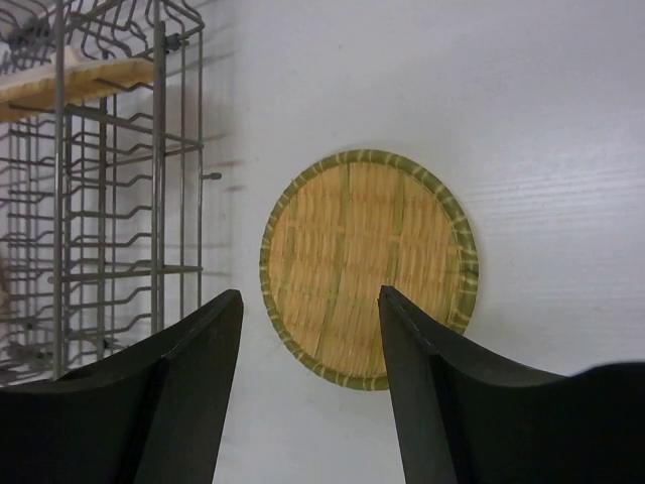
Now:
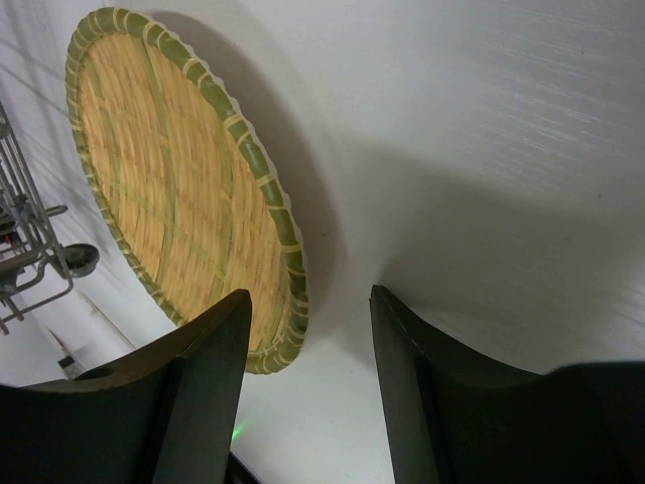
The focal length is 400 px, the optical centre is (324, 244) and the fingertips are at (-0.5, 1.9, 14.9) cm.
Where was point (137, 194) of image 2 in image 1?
[304, 285]
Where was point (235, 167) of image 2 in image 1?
[407, 208]
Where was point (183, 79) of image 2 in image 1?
[377, 171]
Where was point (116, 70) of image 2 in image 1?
[315, 194]
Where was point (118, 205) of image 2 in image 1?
[283, 301]
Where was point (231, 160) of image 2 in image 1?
[405, 204]
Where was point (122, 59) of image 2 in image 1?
[324, 185]
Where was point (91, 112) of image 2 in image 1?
[280, 234]
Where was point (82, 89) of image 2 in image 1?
[279, 218]
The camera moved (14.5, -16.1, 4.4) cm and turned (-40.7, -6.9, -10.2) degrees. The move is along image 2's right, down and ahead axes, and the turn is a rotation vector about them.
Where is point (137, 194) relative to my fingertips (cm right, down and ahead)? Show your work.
Same point in image 1: (304, 285)
Lens distortion: small
Without the rotation = (304, 285) rotated by (40.7, 6.9, 10.2) degrees = (377, -34)
Shift in x = 377 - 137 = 240 px
Pixels from centre = 377 - 324 = 53 px
Depth = (focal length * move right - pixels from centre * move ahead) / shift = (400 * 14.5 - 53 * 4.4) / 240 = (5800 - 233.2) / 240 = 5566.8 / 240 = 23.2 cm
Right of the camera = (x - centre x) * depth / focal length = (137 - 324) * 23.2 / 400 = -10.8 cm
Down from the camera = (y - centre y) * depth / focal length = (194 - 244) * 23.2 / 400 = -2.9 cm
Offset = (right, down, depth) - fingertips = (-10.8, -2.9, 23.2) - (-0.5, 1.9, 14.9) = (-10.3, -4.8, 8.3) cm
Between the fingers? no
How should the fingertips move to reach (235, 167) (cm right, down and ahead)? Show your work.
Same point in image 1: (407, 208)
Lens distortion: small
Without the rotation = (407, 208) rotated by (40.7, 6.9, 10.2) degrees = (549, -144)
Shift in x = 549 - 235 = 314 px
Pixels from centre = 549 - 324 = 225 px
Depth = (focal length * move right - pixels from centre * move ahead) / shift = (400 * 14.5 - 225 * 4.4) / 314 = (5800 - 990) / 314 = 4810 / 314 = 15.3 cm
Right of the camera = (x - centre x) * depth / focal length = (235 - 324) * 15.3 / 400 = -3.4 cm
Down from the camera = (y - centre y) * depth / focal length = (167 - 244) * 15.3 / 400 = -2.9 cm
Offset = (right, down, depth) - fingertips = (-3.4, -2.9, 15.3) - (-0.5, 1.9, 14.9) = (-2.9, -4.8, 0.4) cm
Between the fingers? no
